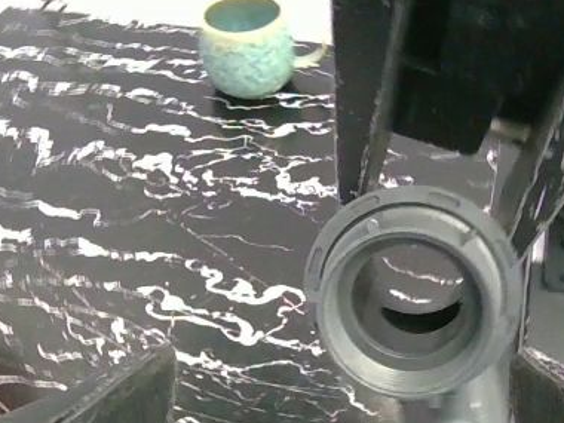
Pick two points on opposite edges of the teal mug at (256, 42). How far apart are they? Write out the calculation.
Physical size ≈ 10.1 cm
Edge pixels: (202, 62), (288, 31)
Apparent size = √((288 - 202)² + (62 - 31)²) = 91 px
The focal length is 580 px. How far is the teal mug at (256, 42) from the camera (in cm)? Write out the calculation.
Depth = focal length · physical size / apparent size = 580 · 10.1 / 91 = 64.4 cm
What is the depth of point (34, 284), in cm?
51.1
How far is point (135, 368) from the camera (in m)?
0.124
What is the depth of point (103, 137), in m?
0.630
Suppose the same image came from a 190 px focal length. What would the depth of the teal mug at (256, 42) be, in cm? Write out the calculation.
Depth = focal length · physical size / apparent size = 190 · 10.1 / 91 = 21.1 cm
